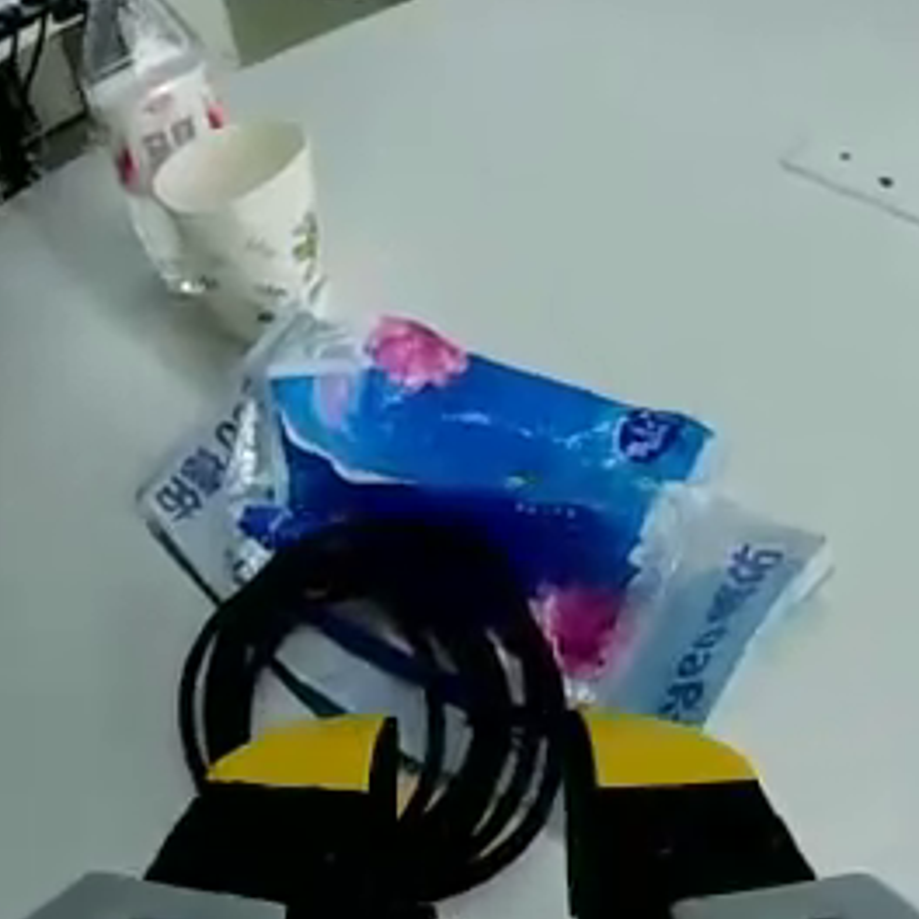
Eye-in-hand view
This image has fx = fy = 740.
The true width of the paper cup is 2 inches.
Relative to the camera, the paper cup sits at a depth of 10 inches.
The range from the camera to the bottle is 11 inches.
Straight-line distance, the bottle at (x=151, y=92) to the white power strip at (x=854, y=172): 15 inches.
